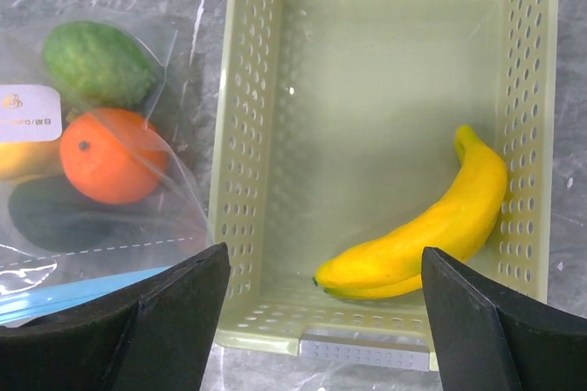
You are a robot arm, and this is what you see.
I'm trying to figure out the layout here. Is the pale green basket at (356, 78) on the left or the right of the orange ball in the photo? right
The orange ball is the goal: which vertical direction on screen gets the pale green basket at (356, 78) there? down
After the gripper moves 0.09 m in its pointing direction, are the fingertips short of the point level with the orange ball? yes
